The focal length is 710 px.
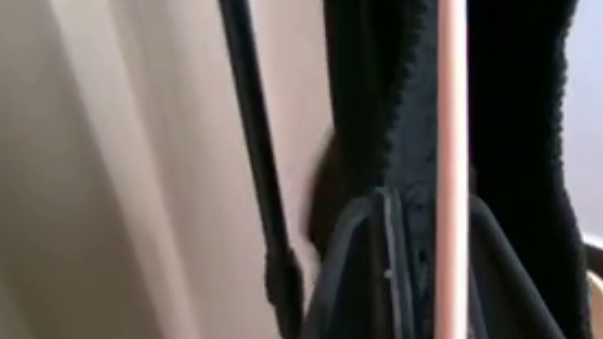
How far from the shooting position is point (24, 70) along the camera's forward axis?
63.4 centimetres

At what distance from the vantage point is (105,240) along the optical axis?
0.756 meters

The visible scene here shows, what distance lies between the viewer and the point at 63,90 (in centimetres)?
66.6

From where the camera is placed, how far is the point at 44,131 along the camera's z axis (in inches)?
26.13

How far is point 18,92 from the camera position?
2.087ft

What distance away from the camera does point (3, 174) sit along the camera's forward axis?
2.116 ft

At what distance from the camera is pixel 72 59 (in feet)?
2.171
